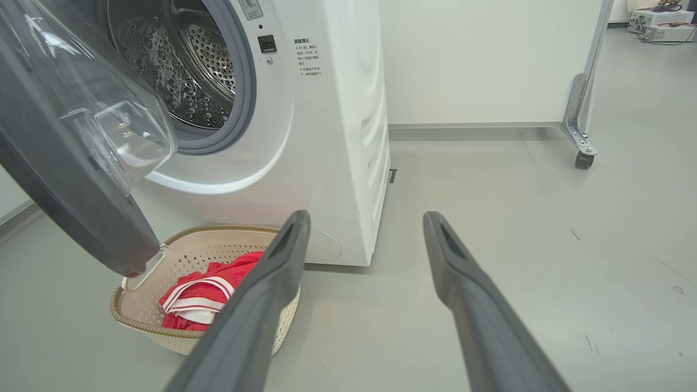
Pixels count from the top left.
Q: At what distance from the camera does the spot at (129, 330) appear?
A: The spot at (129, 330) sits about 59.6 cm away.
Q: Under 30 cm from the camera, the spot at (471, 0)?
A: No.
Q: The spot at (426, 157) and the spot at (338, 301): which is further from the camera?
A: It would be the spot at (426, 157).
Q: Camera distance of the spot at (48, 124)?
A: The depth is 21.6 cm.
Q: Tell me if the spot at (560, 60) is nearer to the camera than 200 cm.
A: Yes.
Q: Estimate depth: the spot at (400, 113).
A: I'd say 102.3 cm.
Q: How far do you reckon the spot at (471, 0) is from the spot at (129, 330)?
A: Somewhere around 114.2 cm.
